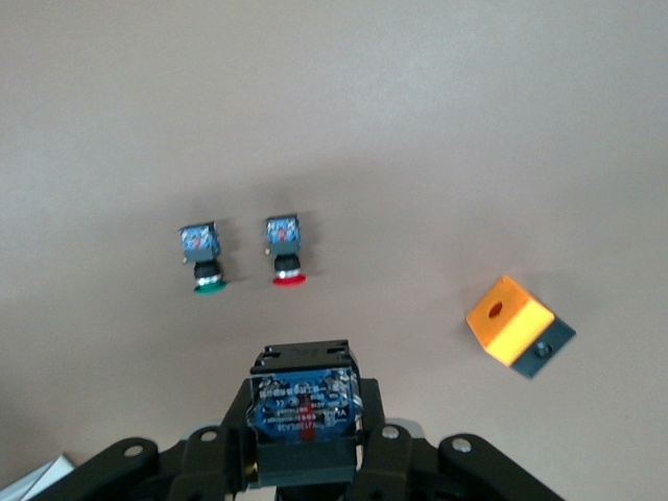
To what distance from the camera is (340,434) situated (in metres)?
0.130

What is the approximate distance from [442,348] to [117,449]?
446 millimetres

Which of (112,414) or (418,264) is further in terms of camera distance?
(112,414)

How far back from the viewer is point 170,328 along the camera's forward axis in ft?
1.667

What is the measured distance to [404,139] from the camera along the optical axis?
43.2 cm

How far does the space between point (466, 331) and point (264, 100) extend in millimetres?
357

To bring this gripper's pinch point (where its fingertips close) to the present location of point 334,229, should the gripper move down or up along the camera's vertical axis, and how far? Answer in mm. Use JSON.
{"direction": "up", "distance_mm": 86}

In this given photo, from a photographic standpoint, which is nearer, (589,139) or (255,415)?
(255,415)

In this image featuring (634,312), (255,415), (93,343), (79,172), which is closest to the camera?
(255,415)

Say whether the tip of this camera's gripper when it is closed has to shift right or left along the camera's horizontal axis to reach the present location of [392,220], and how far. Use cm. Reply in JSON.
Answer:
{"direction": "right", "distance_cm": 7.5}

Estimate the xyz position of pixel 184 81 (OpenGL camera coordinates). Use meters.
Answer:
(-0.160, 0.179, -0.421)

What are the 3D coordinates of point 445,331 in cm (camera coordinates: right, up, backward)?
(13.4, -9.8, -49.8)

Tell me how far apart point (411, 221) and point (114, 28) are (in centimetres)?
37.0

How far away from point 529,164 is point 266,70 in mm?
297

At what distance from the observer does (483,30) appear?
1.305 feet

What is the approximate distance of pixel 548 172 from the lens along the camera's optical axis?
1.434 ft

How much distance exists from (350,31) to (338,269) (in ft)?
0.832

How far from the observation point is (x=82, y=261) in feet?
1.590

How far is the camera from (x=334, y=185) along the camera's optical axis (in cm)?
44.9

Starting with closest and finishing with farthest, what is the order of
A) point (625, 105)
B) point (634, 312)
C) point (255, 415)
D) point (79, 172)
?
point (255, 415) < point (625, 105) < point (79, 172) < point (634, 312)

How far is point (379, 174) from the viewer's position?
0.444m

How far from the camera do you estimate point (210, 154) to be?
44.3 centimetres

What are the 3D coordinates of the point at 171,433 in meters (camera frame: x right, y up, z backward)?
(-0.229, -0.252, -0.557)

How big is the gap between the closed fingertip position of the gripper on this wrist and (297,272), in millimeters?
298

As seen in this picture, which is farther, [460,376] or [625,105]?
[460,376]

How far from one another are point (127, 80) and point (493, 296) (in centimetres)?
46.5

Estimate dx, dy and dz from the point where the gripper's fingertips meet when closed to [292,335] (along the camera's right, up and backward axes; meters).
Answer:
(-0.044, -0.045, -0.342)
